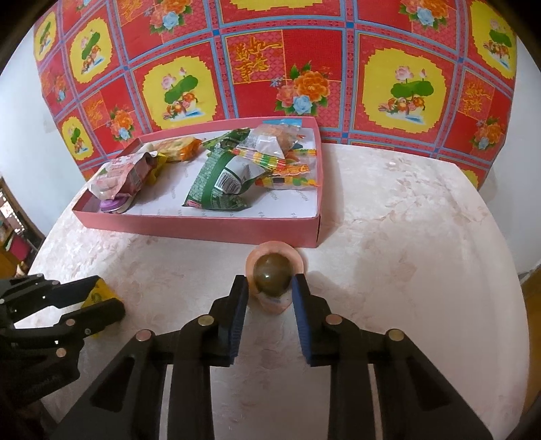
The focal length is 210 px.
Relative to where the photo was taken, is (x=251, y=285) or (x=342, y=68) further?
(x=342, y=68)

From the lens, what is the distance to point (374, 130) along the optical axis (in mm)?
226

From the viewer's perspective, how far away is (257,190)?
192 mm

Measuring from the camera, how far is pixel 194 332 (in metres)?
0.070

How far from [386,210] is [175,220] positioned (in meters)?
0.173

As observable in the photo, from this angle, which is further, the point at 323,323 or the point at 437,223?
the point at 437,223

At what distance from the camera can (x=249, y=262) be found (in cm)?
13.5

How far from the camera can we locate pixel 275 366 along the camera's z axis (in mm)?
99

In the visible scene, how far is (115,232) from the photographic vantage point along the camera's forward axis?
17.9 cm

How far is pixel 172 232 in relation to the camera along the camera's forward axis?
15.7 centimetres

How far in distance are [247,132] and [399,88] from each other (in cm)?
19.4

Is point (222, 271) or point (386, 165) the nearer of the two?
point (222, 271)

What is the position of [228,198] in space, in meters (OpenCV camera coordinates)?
(-0.032, -0.021, 0.157)

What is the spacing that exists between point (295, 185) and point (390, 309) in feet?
0.407

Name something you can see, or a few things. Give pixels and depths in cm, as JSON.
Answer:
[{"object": "pink-wrapped dark egg snack", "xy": [272, 274], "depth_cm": 12.1}]

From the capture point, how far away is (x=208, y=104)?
9.18 inches

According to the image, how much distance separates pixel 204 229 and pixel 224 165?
0.165 ft

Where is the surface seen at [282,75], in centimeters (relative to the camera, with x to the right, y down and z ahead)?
(1.3, -17.5, 19.5)
